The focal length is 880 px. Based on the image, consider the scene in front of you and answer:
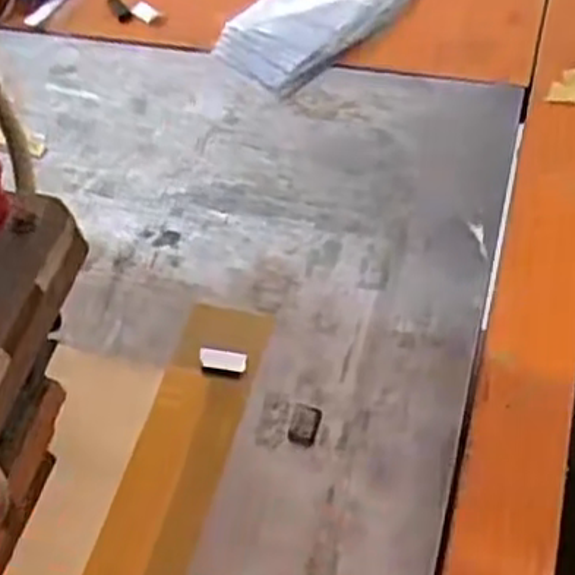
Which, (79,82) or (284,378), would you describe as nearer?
(284,378)

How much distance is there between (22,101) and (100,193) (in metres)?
0.106

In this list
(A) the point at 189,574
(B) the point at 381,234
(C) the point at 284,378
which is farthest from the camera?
(B) the point at 381,234

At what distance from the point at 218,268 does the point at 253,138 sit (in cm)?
10.9

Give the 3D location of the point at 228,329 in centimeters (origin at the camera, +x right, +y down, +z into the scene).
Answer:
(-3.2, 2.3, 48.5)

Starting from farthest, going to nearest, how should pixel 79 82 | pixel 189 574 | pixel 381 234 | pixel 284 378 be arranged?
1. pixel 79 82
2. pixel 381 234
3. pixel 284 378
4. pixel 189 574

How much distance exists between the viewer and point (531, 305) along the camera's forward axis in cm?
46.6

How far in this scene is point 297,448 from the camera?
442 millimetres

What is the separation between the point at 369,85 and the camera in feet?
1.916

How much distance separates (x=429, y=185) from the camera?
522 millimetres

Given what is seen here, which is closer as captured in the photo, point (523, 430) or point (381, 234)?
point (523, 430)

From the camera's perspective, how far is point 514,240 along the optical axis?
48.9 cm

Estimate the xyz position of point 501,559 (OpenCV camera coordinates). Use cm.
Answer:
(9.7, 12.4, 39.6)

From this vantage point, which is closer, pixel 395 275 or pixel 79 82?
pixel 395 275

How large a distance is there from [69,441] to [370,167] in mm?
234

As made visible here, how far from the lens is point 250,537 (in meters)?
0.416

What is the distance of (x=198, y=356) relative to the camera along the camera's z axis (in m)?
0.477

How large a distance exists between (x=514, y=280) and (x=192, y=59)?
0.931 ft

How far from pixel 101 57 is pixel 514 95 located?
0.290 m

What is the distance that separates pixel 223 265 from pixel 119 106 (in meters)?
0.159

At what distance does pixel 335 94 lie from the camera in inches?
22.99

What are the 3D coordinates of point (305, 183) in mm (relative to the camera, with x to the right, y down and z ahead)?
(11, -63, 537)

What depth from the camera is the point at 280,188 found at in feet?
1.771
